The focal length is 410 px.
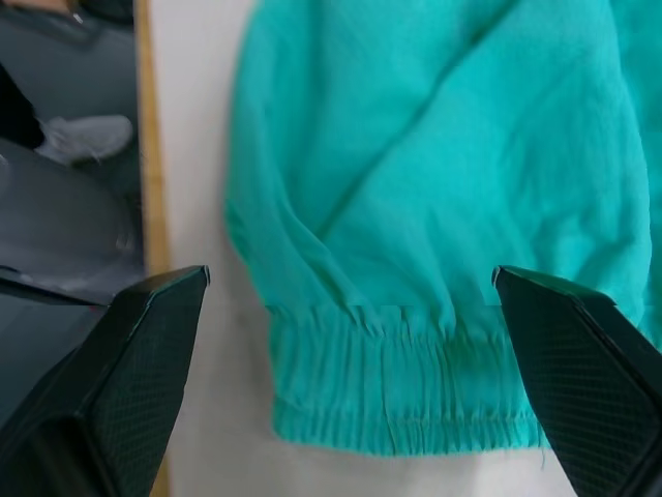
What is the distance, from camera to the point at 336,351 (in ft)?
0.32

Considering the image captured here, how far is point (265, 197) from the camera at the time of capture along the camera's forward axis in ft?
0.36

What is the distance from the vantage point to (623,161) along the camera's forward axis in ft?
0.38

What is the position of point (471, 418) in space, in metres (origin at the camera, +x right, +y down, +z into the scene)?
(0.033, 0.041, 0.096)

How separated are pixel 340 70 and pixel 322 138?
22mm

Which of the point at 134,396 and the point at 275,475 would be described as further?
the point at 275,475

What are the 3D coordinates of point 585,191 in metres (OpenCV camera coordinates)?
(0.075, -0.016, 0.118)

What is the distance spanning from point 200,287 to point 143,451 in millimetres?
36

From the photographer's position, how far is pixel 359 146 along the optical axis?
0.383ft

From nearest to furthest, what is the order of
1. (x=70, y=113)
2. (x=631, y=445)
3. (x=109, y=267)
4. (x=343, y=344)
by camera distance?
(x=631, y=445) < (x=343, y=344) < (x=109, y=267) < (x=70, y=113)

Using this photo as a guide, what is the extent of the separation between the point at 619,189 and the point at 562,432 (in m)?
0.08

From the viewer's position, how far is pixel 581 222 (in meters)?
0.12

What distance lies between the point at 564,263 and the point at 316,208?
0.07 metres

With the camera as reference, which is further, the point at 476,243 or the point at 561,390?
the point at 476,243

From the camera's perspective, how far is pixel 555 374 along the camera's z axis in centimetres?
7.7

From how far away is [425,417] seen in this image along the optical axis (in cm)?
9.6

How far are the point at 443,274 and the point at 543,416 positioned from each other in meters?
0.04

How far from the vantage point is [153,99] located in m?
0.14

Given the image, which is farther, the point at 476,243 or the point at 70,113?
the point at 70,113

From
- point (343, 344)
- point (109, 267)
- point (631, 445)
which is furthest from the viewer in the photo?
point (109, 267)

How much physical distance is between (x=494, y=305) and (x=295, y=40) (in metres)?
0.10

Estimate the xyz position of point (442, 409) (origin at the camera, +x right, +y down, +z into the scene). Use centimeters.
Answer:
(2.7, 3.9, 9.7)

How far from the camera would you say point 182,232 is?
0.399 ft
